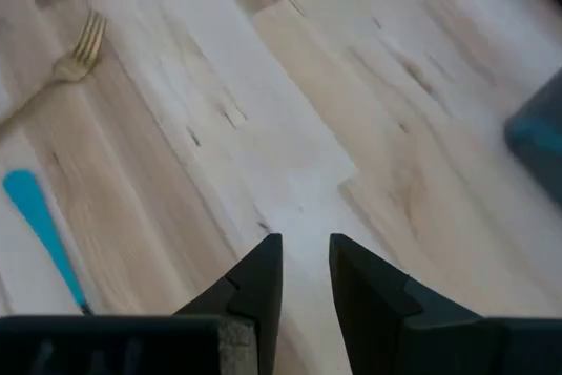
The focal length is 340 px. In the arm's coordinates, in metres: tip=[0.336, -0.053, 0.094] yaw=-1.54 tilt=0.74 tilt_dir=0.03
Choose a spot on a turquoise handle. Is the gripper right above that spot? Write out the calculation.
Turquoise handle: at (21, 185)
Spot straight below the gripper: (293, 282)
Gap right in the image ~ -0.169 m
Gap up in the image ~ 0.057 m
Image right, in the arm's axes = (cos(yaw), sin(yaw)) = (cos(-1.54), sin(-1.54)) = (0.031, -1.000)
Image up, in the arm's axes = (-sin(yaw), cos(yaw)) = (1.000, 0.031)
Move = gap right * image right + gap up * image up = -0.169 * (0.031, -1.000) + 0.057 * (1.000, 0.031) = (0.052, 0.171) m
New position = tip + move = (0.336, -0.053) + (0.052, 0.171) = (0.388, 0.118) m
Distance to move = sqrt(0.052**2 + 0.171**2) = 0.179 m
Lined up (within 0.02 m)? 0.179 >= 0.02, so no
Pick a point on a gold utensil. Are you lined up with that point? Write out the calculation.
Gold utensil: at (75, 63)
Spot straight below the gripper: (293, 282)
Gap right in the image ~ -0.153 m
Gap up in the image ~ 0.150 m
Image right, in the arm's axes = (cos(yaw), sin(yaw)) = (cos(-1.54), sin(-1.54)) = (0.031, -1.000)
Image up, in the arm's axes = (-sin(yaw), cos(yaw)) = (1.000, 0.031)
Move = gap right * image right + gap up * image up = -0.153 * (0.031, -1.000) + 0.150 * (1.000, 0.031) = (0.145, 0.158) m
New position = tip + move = (0.336, -0.053) + (0.145, 0.158) = (0.481, 0.105) m
Distance to move = sqrt(0.145**2 + 0.158**2) = 0.214 m
Lined up (within 0.02 m)? 0.214 >= 0.02, so no
